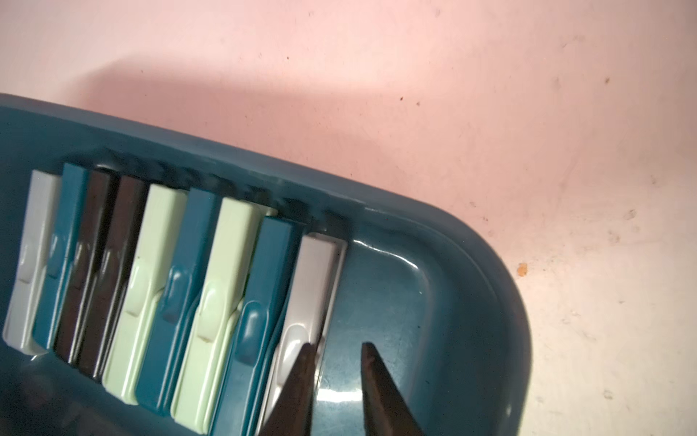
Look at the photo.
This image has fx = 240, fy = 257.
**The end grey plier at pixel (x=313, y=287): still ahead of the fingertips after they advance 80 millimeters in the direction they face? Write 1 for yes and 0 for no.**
0

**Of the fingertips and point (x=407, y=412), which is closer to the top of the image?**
the fingertips

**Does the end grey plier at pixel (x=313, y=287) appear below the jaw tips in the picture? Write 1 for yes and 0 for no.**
0

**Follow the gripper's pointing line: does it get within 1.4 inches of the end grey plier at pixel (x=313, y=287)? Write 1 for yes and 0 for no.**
1

